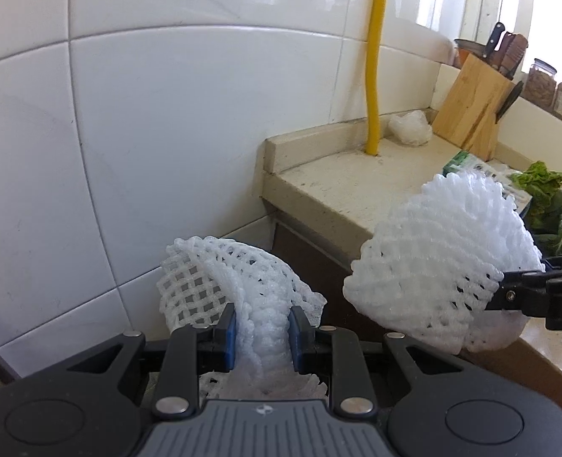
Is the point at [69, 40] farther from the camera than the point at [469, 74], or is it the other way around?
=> the point at [469, 74]
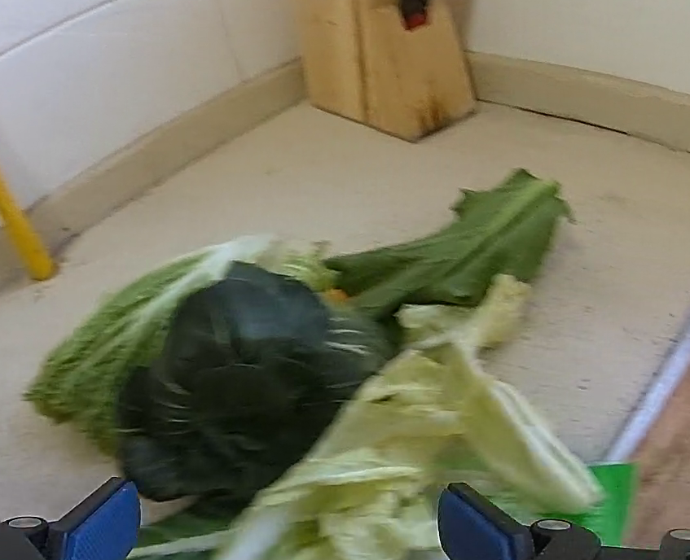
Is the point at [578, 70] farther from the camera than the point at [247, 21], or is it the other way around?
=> the point at [247, 21]
